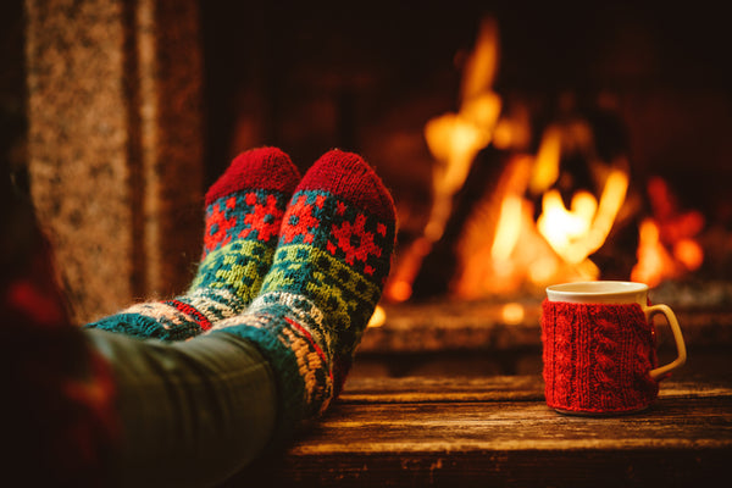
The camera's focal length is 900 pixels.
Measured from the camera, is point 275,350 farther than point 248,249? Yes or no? No.
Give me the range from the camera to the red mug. 66.7 cm.
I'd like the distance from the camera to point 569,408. 68.8 cm.
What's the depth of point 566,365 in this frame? 68.1 cm.
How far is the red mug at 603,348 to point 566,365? 3.1 cm.
